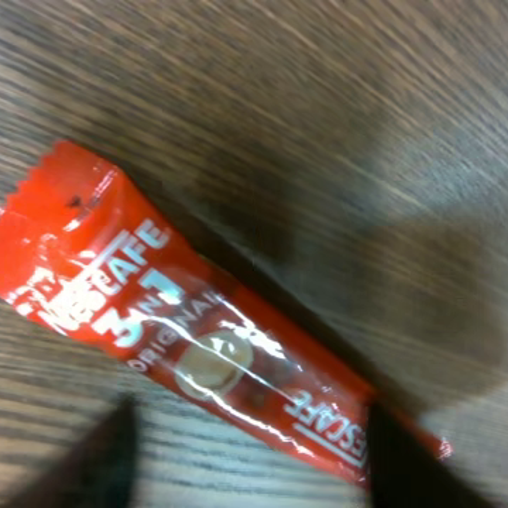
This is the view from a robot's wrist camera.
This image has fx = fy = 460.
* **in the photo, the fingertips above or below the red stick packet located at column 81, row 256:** below
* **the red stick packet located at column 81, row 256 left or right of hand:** left
